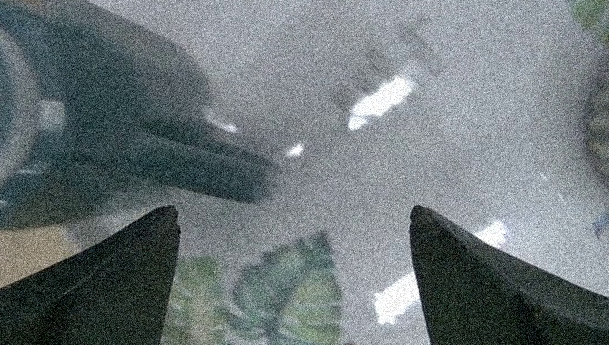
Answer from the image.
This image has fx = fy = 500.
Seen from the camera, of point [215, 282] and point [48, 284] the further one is point [215, 282].
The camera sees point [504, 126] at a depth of 22.8 cm.
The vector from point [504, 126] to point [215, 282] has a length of 15.4 cm.
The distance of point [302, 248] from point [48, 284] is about 15.5 cm.
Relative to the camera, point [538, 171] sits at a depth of 22.9 cm.
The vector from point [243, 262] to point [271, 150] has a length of 5.5 cm.
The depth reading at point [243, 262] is 23.6 cm.
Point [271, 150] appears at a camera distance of 23.1 cm.
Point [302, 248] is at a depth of 23.5 cm.
